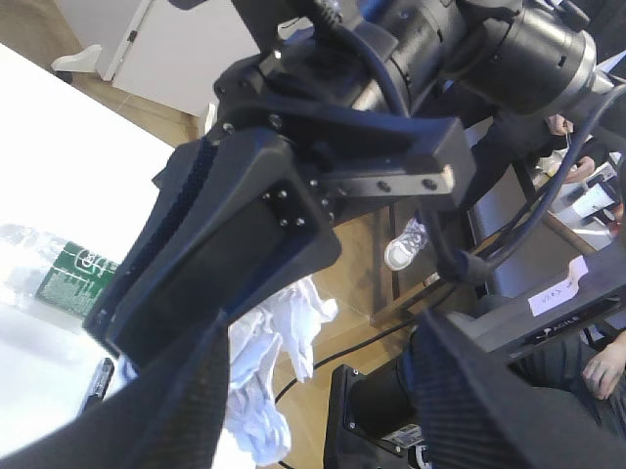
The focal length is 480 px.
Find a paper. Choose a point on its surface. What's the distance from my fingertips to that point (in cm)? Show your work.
Where the fingertips would meet: pixel (322, 344), depth ≈ 12.0 cm
Paper: pixel (555, 295), depth ≈ 42.7 cm
Ahead = object depth - fingertip depth = 42.7 - 12.0 = 30.7 cm
Right of the fingertips ≈ 21.0 cm
Down from the fingertips ≈ 3.6 cm
Total distance = sqrt(ahead^2 + right^2 + down^2) = sqrt(30.7^2 + 21.0^2 + 3.6^2) = 37.4 cm
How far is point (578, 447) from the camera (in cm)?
6.4
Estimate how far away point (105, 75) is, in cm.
159.8
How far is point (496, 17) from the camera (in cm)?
23.9
